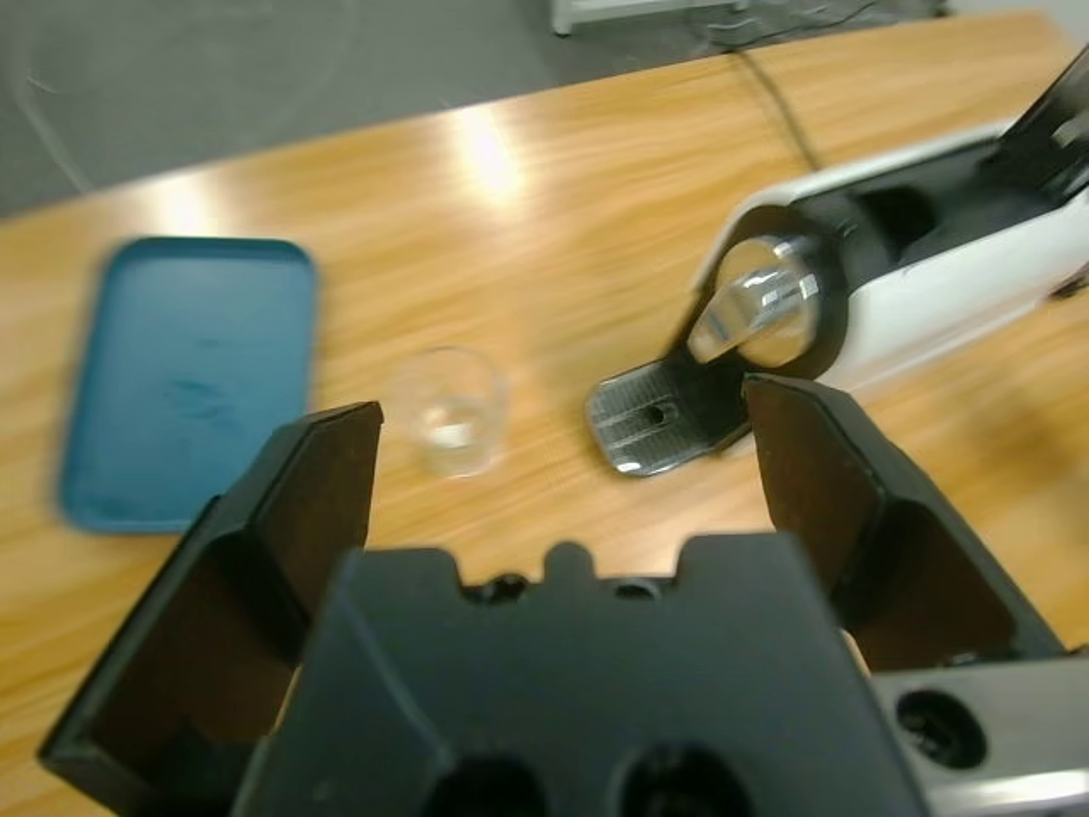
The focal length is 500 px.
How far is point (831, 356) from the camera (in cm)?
24.0
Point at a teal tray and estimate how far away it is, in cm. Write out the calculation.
Location: (177, 399)
Edges: (75, 379), (313, 395)
Span in the image = sqrt((313 - 75)^2 + (395 - 379)^2) = 239 px
Real span ≈ 17.3 cm
Depth = focal length * real span / span in the image = 500 * 17.3 / 239 = 36.2 cm
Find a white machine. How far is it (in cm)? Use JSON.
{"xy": [953, 273], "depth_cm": 22.7}
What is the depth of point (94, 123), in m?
1.293
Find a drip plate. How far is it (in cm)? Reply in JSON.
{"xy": [657, 417], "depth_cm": 39.0}
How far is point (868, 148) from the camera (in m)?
0.547
